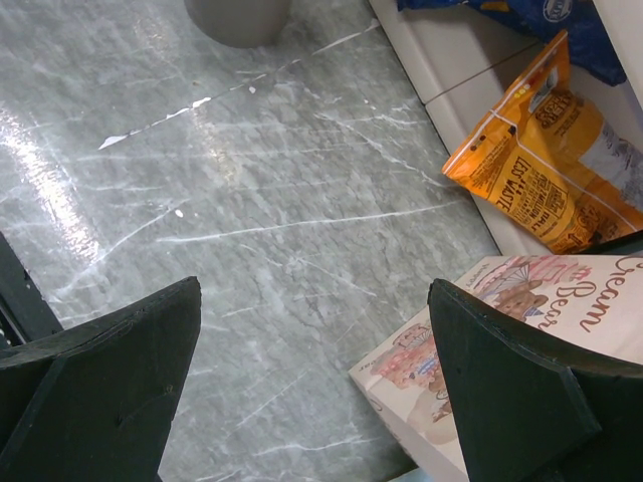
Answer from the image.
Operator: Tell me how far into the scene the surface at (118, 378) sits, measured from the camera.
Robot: About 3.6 inches.
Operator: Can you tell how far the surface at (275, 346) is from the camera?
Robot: About 15.4 inches.
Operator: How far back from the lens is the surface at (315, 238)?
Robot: About 16.0 inches.
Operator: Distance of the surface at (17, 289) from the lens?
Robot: About 13.3 inches.
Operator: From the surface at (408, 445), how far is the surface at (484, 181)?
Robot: About 10.2 inches.
